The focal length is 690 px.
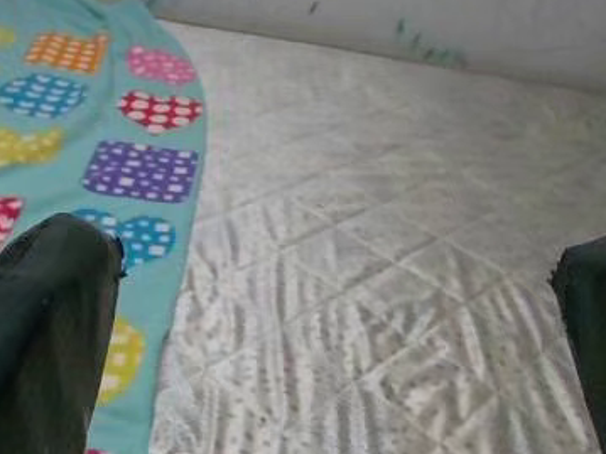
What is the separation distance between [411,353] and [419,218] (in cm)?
24.5

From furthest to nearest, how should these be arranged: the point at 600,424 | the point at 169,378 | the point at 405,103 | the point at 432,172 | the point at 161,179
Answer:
the point at 405,103, the point at 432,172, the point at 161,179, the point at 169,378, the point at 600,424

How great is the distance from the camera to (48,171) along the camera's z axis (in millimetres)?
768

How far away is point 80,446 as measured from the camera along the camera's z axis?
0.086 metres

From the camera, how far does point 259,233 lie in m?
0.751

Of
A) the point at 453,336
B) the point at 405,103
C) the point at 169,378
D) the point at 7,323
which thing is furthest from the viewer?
the point at 405,103

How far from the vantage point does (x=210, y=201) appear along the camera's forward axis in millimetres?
787

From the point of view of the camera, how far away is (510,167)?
101.4 cm

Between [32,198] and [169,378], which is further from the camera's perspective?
[32,198]

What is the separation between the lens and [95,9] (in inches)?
46.17

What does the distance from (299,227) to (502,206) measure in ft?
0.973

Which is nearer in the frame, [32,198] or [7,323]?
[7,323]

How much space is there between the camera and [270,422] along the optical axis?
540 millimetres

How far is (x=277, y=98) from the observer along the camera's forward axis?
3.488 ft

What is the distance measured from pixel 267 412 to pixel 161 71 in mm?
656

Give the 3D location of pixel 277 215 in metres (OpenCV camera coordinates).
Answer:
(-0.029, -0.013, 0.790)

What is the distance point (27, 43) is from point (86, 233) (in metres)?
1.051

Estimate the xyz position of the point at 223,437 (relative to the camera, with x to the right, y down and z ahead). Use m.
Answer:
(-0.060, 0.160, 0.519)

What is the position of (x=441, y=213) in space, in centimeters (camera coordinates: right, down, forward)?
(17.4, -1.7, 86.4)

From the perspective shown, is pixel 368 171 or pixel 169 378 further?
pixel 368 171

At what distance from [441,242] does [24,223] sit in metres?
0.461

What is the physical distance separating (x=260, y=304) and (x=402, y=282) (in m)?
0.162

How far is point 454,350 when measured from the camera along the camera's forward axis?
0.651 metres
